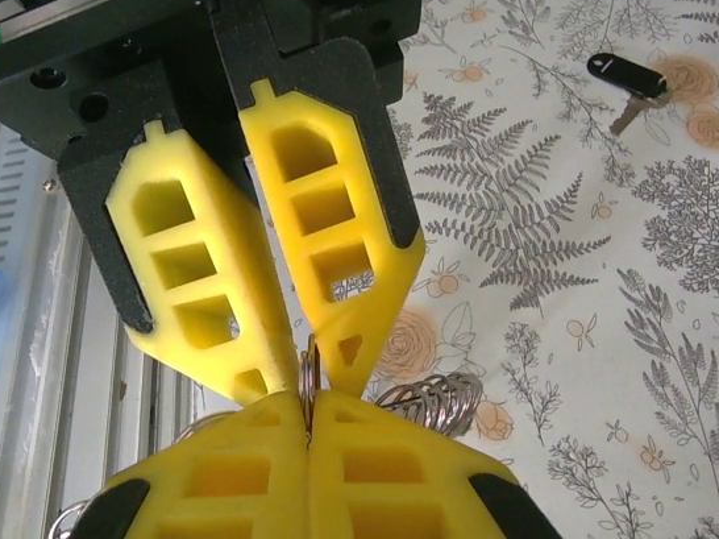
In its own camera frame, must the tool tip rise or drop to point straight at the black key? To point right at the black key, the image-frame shift for the gripper is up.
fingertips to the black key, forward component along the gripper's pointing direction only in mm? Looking down the gripper's axis, the fingertips are behind the black key by 268 mm.
Where does the black key sit, left or right, with respect to the gripper? Aligning the TCP with the black key requires a shift to the right.
